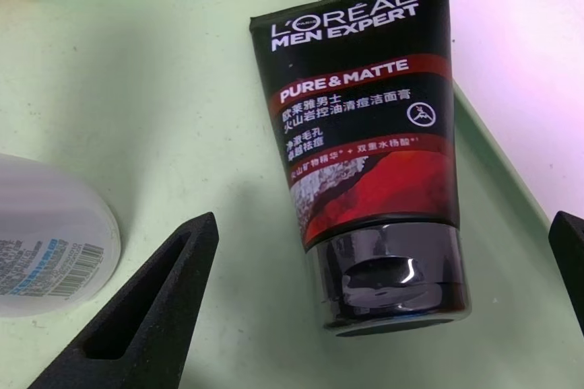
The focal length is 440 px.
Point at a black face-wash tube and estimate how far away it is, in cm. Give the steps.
Pixel: (354, 62)
Edge pixels: (286, 171), (454, 159)
Size in pixels = sqrt((454 - 286)^2 + (171 - 159)^2) = 168 px
Real size ≈ 5.2 cm
Depth = focal length * real size / size in pixels = 440 * 5.2 / 168 = 13.6 cm
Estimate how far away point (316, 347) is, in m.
0.160
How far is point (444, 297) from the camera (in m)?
0.118
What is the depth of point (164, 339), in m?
0.082
